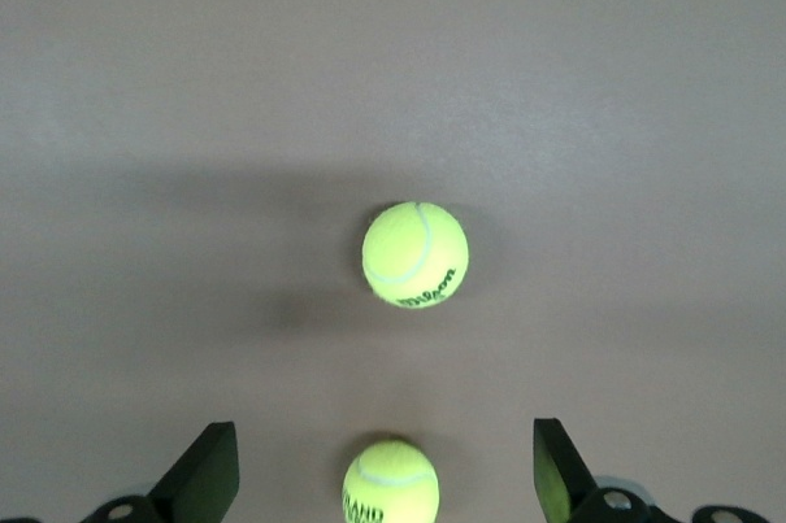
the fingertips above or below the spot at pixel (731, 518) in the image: above
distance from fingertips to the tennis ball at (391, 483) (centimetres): 19.3
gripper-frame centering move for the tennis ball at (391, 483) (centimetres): left: 0.6, then down: 11.6
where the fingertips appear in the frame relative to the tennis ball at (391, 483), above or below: above
